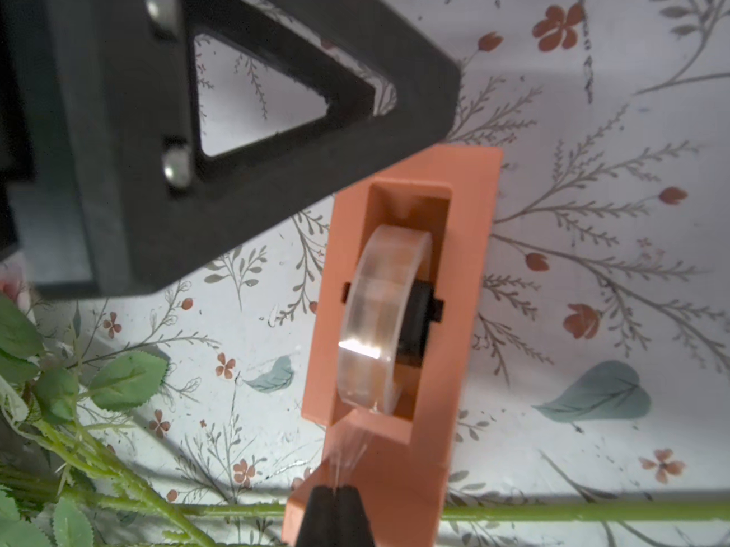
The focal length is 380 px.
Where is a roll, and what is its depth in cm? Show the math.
Location: (378, 315)
Endpoints: (345, 310), (402, 322)
Apparent span = sqrt((402 - 345)**2 + (322 - 310)**2) = 58 px
Actual span ~ 1.4 cm
Distance = focal length * actual span / apparent span = 380 * 1.4 / 58 = 9.2 cm
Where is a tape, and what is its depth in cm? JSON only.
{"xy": [345, 450], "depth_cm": 12.9}
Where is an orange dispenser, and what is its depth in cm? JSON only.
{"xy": [466, 292], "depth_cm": 9.4}
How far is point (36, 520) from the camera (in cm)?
24.8
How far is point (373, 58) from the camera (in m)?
0.073
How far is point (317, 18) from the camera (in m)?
0.066
